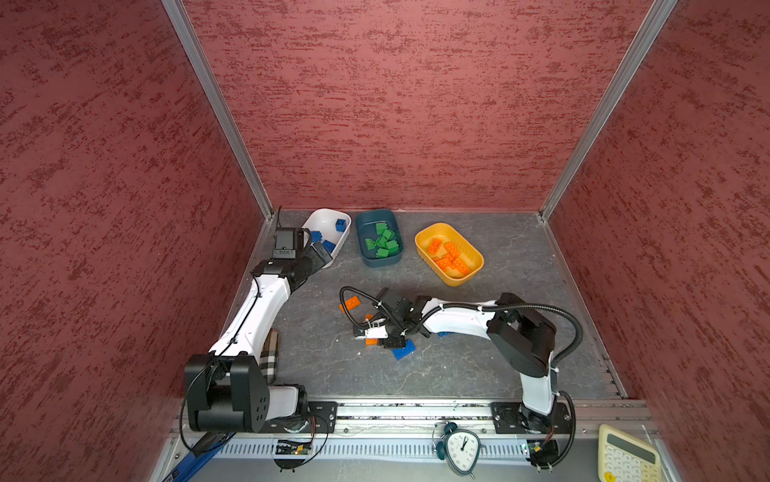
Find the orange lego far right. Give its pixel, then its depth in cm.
(455, 252), 108.0 cm
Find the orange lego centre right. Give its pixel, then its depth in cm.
(445, 265), 104.5 cm
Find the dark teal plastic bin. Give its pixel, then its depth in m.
(381, 244), 1.104 m
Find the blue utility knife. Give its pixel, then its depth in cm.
(205, 455), 69.3 cm
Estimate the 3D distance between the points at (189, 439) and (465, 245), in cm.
97.1
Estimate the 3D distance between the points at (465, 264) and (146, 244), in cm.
92.1
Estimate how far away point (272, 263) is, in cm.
60.4
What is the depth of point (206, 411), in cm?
42.2
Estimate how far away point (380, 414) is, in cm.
77.9
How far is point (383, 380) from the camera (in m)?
0.826
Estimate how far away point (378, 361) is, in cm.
85.8
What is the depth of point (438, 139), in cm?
99.7
